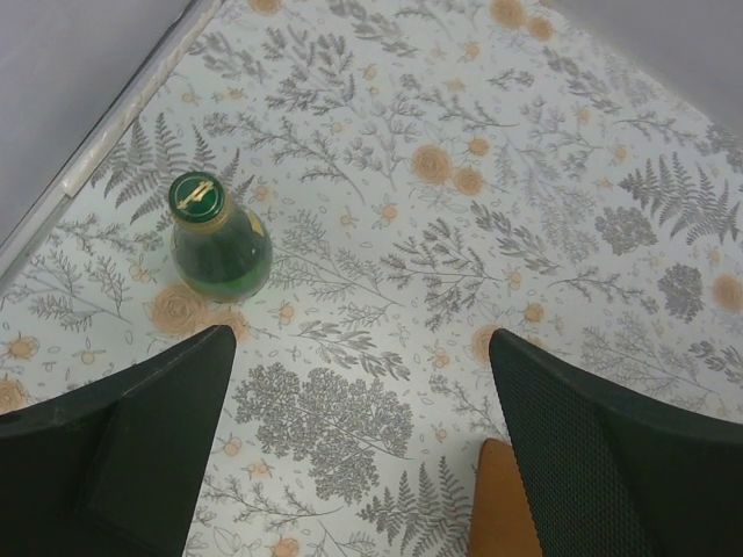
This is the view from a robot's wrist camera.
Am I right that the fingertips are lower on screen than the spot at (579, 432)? No.
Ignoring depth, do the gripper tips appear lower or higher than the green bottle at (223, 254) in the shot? The gripper tips are lower in the shot.
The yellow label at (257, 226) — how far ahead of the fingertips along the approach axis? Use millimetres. The yellow label at (257, 226) is 124 millimetres ahead.
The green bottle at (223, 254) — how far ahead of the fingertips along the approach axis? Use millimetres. The green bottle at (223, 254) is 90 millimetres ahead.
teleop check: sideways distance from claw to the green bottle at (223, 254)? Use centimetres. It's 8 centimetres left.
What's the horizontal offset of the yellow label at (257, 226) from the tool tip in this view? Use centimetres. About 6 centimetres left.
